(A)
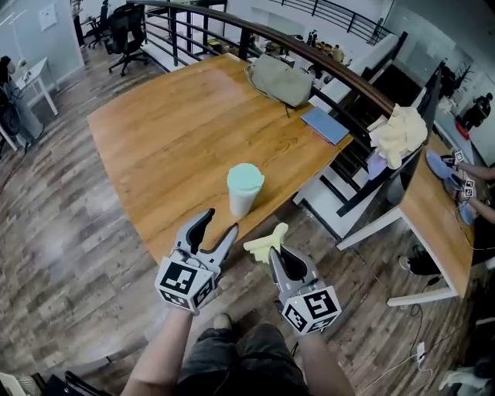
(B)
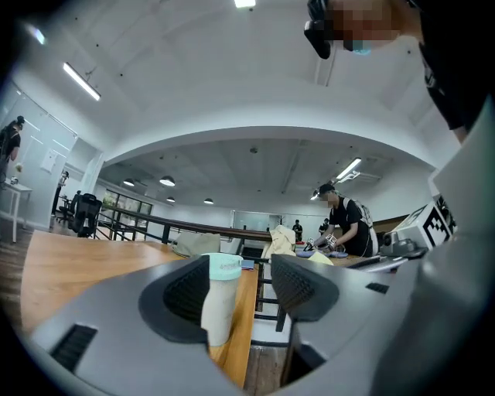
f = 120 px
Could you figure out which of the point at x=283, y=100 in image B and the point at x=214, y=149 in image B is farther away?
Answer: the point at x=214, y=149 in image B
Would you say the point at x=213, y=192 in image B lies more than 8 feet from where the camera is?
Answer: yes
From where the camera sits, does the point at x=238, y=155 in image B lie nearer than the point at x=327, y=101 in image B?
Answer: no
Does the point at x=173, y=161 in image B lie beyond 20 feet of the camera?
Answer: no
